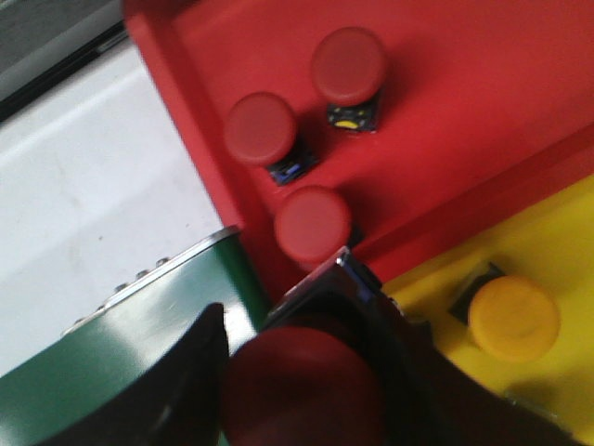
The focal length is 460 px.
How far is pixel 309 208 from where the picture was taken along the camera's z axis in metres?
0.22

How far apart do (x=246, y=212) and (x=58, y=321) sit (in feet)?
0.56

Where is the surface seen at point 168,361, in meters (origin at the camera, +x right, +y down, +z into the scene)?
(-0.023, 0.028, 0.085)

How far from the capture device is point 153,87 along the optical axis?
335 mm

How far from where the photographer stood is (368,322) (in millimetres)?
108

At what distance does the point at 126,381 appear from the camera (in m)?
0.25

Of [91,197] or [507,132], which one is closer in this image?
[507,132]

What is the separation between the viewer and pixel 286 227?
0.23 metres

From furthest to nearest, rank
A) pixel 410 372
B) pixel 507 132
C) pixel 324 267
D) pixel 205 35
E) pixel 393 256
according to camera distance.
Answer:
1. pixel 205 35
2. pixel 507 132
3. pixel 393 256
4. pixel 324 267
5. pixel 410 372

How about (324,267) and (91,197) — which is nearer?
(324,267)

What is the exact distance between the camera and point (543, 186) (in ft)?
0.82

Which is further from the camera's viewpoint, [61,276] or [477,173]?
[61,276]

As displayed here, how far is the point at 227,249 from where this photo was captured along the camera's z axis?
0.24m

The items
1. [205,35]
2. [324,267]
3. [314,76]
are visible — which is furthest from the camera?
[205,35]

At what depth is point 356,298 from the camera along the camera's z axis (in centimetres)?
11.8

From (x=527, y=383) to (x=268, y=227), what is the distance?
182mm

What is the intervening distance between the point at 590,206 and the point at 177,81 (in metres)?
0.27

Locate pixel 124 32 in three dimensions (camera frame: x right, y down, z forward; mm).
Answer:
(-126, -133, 342)

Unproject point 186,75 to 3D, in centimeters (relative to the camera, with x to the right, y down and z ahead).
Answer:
(-7.4, -9.3, 31.4)

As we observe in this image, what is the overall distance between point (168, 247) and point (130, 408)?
0.26 m

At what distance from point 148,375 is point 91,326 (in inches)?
7.64

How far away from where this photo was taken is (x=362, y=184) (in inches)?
11.67

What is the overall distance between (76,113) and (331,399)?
327 millimetres
